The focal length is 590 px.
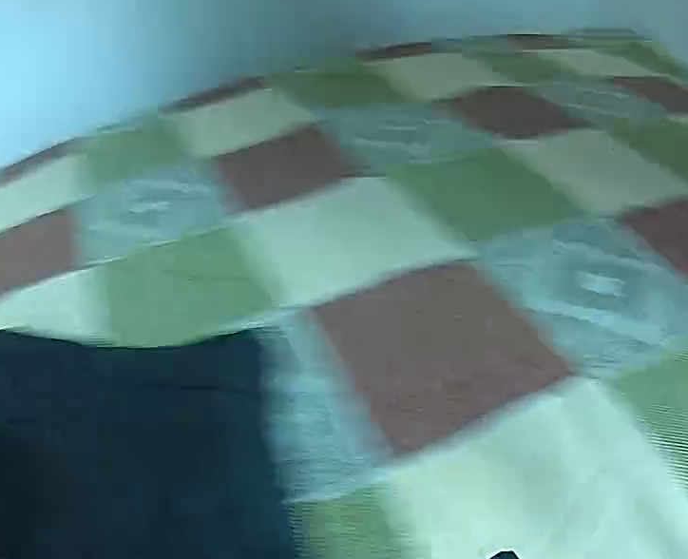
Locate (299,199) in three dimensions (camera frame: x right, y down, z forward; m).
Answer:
(-0.027, -0.051, 0.369)

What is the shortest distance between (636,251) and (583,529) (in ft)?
0.58

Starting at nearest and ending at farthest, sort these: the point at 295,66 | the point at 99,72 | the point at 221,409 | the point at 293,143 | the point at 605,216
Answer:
the point at 221,409 < the point at 605,216 < the point at 293,143 < the point at 99,72 < the point at 295,66

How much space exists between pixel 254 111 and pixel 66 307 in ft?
0.86

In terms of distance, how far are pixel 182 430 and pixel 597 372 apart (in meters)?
0.17

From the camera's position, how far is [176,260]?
33.1 centimetres

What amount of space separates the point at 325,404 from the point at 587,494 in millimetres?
110

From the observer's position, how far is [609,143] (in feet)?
1.32

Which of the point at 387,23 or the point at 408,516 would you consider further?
the point at 387,23

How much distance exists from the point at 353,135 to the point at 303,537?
12.52 inches

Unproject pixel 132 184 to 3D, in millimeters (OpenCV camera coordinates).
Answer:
(-157, -77, 422)

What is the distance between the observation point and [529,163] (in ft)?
1.25

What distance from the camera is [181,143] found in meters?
0.47

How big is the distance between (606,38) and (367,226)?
1.778ft

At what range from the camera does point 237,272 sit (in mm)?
314

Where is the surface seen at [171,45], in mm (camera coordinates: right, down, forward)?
(-163, -245, 542)

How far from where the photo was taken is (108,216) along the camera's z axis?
1.268ft

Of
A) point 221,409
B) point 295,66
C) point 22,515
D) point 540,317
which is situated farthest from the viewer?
point 295,66

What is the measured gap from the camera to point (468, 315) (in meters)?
0.27

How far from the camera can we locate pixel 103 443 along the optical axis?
20.2 centimetres

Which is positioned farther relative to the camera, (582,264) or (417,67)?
(417,67)

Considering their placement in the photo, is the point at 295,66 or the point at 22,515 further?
the point at 295,66

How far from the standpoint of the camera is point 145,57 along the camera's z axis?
21.19 inches
